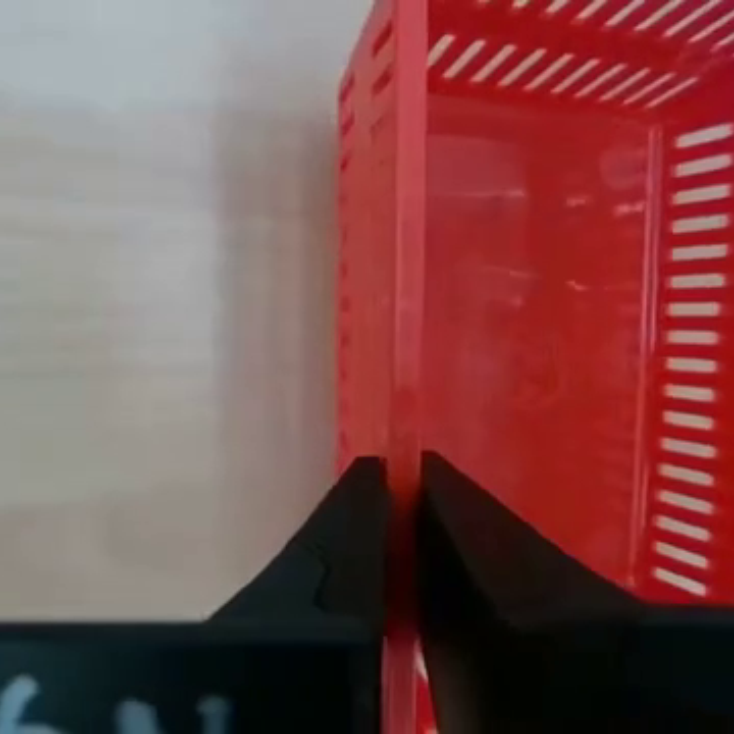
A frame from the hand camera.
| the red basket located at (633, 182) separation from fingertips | 11 centimeters |
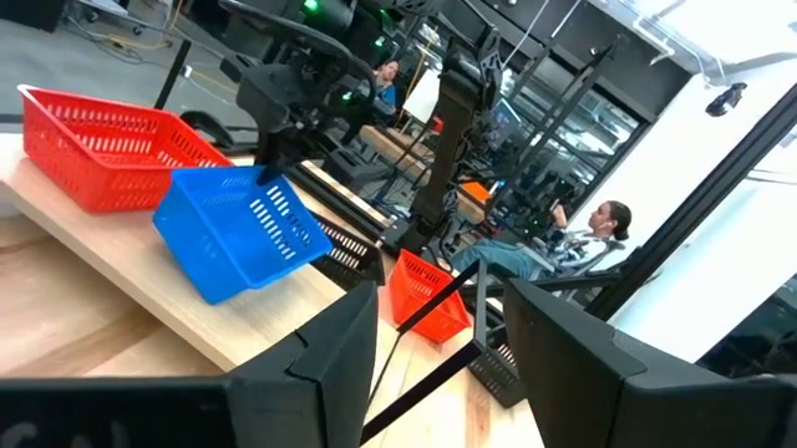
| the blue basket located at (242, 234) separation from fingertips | 39 centimeters |
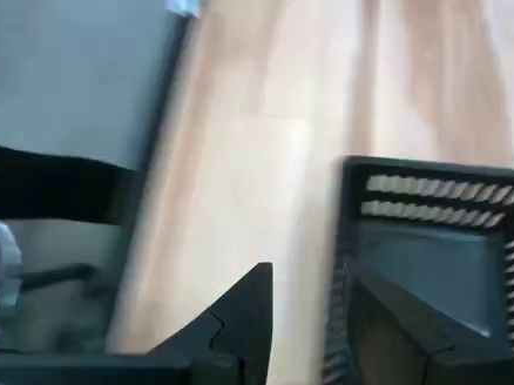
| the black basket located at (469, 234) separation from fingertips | 16 centimeters |
